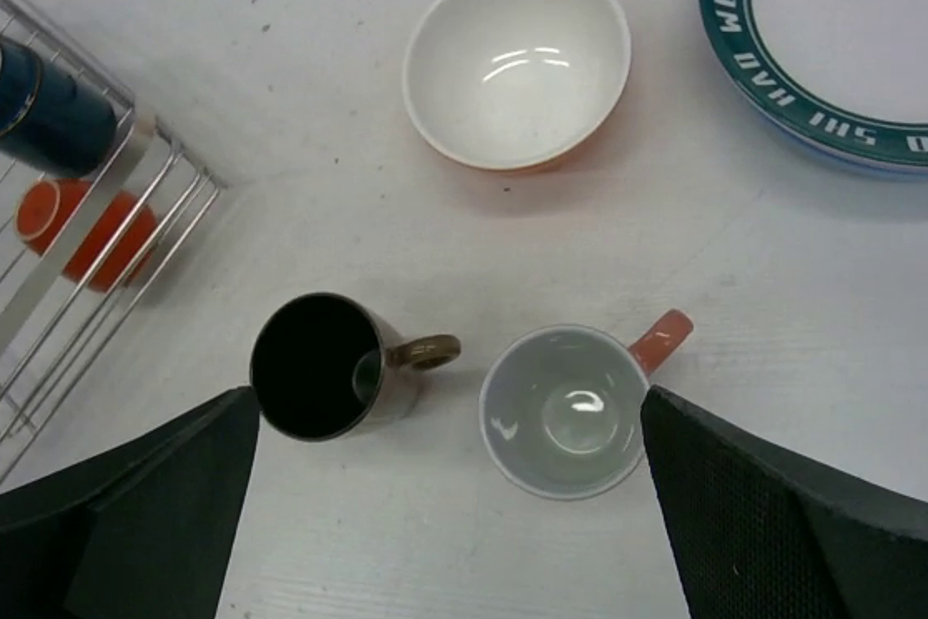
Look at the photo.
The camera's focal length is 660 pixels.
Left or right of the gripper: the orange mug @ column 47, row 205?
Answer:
Hmm, left.
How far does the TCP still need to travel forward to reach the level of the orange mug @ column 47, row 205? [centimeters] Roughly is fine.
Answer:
About 19cm.
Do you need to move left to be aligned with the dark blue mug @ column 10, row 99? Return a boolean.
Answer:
true
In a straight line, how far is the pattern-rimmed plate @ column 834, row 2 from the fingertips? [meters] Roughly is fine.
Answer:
About 0.30m from the pattern-rimmed plate @ column 834, row 2.
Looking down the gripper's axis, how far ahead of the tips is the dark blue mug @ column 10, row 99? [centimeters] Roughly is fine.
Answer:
About 24cm along the axis.
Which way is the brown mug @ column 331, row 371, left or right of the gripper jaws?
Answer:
Hmm, left.
